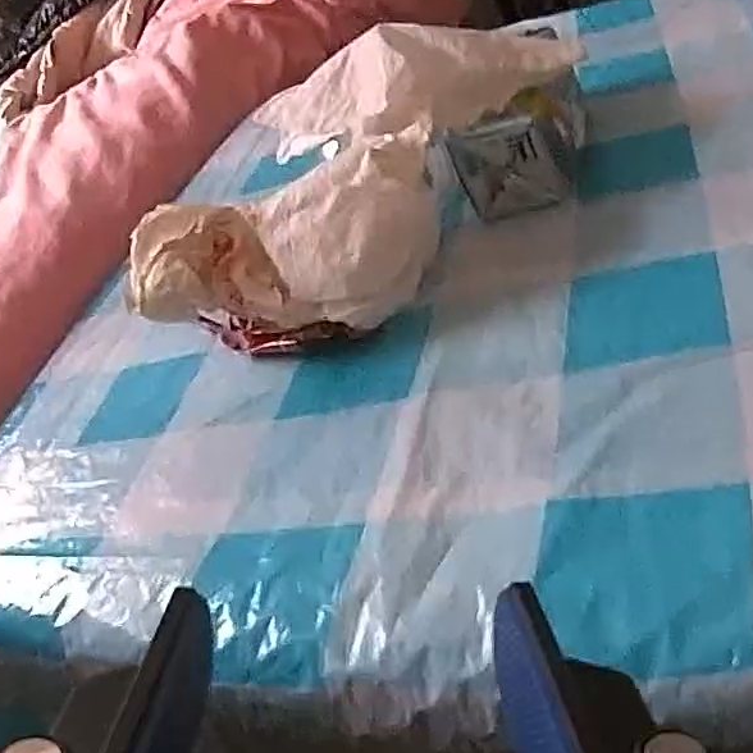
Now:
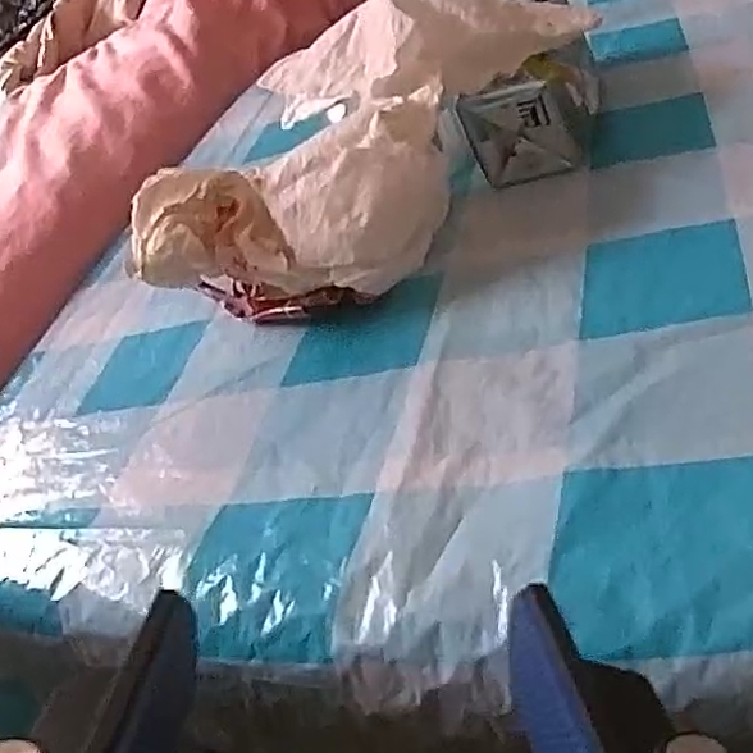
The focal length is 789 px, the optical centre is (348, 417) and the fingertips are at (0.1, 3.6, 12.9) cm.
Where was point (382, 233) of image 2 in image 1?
[373, 267]
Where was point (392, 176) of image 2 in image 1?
[383, 211]
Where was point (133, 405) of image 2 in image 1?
[133, 435]
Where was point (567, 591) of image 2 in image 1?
[551, 604]
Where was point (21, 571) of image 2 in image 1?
[25, 598]
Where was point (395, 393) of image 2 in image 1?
[386, 424]
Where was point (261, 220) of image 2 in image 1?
[256, 256]
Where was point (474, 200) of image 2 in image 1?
[465, 233]
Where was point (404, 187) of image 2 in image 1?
[394, 222]
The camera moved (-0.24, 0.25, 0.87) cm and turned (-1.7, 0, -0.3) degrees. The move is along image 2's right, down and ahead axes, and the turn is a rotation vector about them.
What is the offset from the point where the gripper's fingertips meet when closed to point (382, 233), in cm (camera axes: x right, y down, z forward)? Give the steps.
Same point in image 1: (373, 267)
Lens distortion: too large to triangulate
Depth: about 28.0 cm
Right of the camera: about 1.2 cm
Down from the camera: about -6.7 cm
From the fingertips = (right, down, depth) - fingertips = (1.2, -6.7, 28.0) - (0.1, 3.6, 12.9) = (1.1, -10.3, 15.1) cm
Between the fingers? no
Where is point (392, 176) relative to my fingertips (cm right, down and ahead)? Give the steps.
Same point in image 1: (383, 211)
Lens distortion: too large to triangulate
Depth: about 27.7 cm
Right of the camera: about 1.6 cm
Down from the camera: about -8.8 cm
From the fingertips = (right, down, depth) - fingertips = (1.6, -8.8, 27.7) - (0.1, 3.6, 12.9) = (1.5, -12.4, 14.8) cm
Between the fingers? no
